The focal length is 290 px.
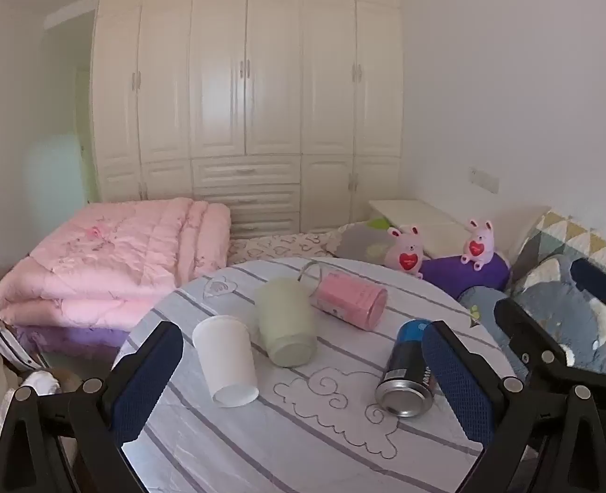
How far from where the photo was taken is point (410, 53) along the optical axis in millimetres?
1693

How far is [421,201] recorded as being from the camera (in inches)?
74.66

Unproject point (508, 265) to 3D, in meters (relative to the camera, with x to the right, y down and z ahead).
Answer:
(0.754, 0.072, 0.869)

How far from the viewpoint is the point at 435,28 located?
134.0 cm

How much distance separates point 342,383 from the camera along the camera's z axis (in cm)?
31.9

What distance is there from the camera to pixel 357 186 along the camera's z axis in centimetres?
216.7

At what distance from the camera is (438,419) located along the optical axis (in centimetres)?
25.7

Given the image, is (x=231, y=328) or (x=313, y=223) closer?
(x=231, y=328)

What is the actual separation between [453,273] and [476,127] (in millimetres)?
942

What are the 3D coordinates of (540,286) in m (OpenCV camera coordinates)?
(0.711, 0.123, 0.644)

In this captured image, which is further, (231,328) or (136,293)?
(136,293)

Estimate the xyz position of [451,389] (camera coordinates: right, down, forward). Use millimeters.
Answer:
(51, 49, 81)

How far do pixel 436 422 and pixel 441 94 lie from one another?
1.83m

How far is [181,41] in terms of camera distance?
1.49m

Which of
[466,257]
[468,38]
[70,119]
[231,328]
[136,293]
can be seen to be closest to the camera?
[231,328]

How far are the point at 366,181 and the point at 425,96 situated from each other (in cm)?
80.8

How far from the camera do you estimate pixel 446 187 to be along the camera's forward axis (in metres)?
1.60

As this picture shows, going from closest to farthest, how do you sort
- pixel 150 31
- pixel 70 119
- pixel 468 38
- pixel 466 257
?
pixel 466 257 → pixel 468 38 → pixel 150 31 → pixel 70 119

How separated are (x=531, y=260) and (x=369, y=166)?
1.54 m

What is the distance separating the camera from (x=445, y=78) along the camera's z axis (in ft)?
4.61

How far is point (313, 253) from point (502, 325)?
4.739 ft

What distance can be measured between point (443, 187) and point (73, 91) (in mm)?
3861

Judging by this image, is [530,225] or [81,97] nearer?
[530,225]
